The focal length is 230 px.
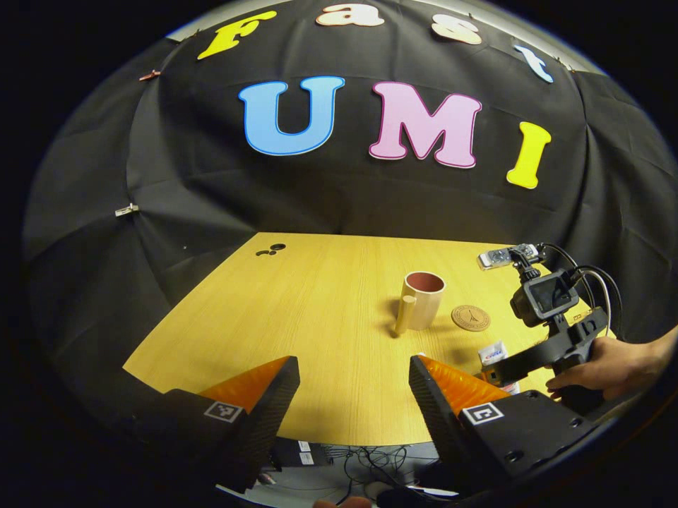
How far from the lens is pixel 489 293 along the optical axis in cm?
49.0

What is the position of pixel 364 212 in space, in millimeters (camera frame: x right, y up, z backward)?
(85, 161, -746)

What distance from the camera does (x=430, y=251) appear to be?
723mm

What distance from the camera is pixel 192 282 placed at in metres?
0.73

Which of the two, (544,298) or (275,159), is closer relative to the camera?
(544,298)

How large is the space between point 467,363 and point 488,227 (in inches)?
24.50

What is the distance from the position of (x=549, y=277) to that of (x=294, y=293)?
0.49 m

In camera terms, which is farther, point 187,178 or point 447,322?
point 187,178

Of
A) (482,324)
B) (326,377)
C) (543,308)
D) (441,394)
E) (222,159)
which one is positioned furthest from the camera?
(222,159)

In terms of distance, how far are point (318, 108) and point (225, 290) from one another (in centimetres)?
63.0

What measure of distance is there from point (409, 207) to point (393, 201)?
6.1 cm

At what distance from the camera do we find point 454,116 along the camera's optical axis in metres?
0.51

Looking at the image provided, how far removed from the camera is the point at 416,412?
0.23 metres

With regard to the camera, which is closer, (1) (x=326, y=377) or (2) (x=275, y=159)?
(1) (x=326, y=377)

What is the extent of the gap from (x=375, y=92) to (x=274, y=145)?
36.1cm

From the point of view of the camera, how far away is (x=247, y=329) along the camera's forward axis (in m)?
0.39

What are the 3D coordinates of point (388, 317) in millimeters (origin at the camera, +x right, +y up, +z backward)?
(100, -146, -436)

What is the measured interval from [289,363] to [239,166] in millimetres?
746

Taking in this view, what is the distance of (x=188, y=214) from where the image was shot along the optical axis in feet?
2.22

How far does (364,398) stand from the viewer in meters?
0.26

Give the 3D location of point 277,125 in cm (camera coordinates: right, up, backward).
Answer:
(-19.5, 44.6, -57.1)

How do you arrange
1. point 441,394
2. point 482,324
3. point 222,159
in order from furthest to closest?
point 222,159 > point 482,324 > point 441,394

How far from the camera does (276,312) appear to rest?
44.7cm
